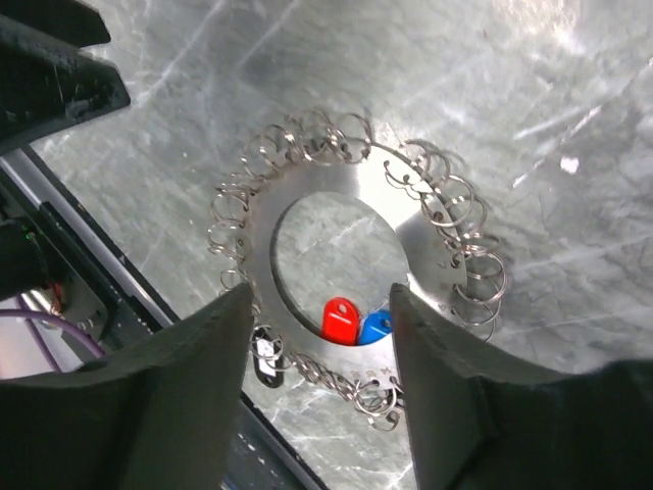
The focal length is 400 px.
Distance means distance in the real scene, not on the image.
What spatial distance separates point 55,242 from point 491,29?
37.2 cm

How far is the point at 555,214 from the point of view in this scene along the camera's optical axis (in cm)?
16.1

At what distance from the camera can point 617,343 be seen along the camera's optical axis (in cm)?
16.5

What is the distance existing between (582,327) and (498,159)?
8.0 centimetres

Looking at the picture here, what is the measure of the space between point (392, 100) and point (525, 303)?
0.11m

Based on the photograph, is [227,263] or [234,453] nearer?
[227,263]

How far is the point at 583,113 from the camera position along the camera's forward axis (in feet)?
0.48

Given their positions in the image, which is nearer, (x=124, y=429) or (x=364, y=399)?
(x=124, y=429)

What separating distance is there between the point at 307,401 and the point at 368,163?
0.543 ft

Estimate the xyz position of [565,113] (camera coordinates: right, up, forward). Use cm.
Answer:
(8.7, 4.8, 14.9)

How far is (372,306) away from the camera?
0.714 ft

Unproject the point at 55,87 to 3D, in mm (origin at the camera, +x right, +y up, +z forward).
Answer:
(-78, 44, 111)

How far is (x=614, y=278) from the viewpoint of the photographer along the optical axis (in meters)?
0.16

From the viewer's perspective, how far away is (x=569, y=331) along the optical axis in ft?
0.57

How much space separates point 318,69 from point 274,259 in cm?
10.9

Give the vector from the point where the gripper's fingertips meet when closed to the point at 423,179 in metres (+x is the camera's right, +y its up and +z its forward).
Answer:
(0.046, 0.047, 0.033)

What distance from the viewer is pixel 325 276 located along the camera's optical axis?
22.7 centimetres

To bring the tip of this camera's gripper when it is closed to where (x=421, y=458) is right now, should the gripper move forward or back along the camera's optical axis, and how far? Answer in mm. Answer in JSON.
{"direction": "back", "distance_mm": 52}

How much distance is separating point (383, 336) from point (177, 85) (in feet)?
0.61

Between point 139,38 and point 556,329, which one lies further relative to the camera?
point 139,38

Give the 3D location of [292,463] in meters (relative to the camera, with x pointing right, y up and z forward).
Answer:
(-0.032, -0.167, 0.302)

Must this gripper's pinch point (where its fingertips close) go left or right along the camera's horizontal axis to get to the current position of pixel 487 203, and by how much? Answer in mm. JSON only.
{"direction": "right", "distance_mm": 71}

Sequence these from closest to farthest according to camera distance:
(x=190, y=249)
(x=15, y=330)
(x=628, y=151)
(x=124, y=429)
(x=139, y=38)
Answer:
(x=124, y=429) < (x=628, y=151) < (x=139, y=38) < (x=190, y=249) < (x=15, y=330)

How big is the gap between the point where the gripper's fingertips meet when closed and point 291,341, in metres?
0.12

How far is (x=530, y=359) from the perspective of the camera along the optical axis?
0.607 ft

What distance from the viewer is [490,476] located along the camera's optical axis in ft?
0.20

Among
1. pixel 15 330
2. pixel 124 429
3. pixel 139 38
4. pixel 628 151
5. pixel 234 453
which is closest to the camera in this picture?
pixel 124 429
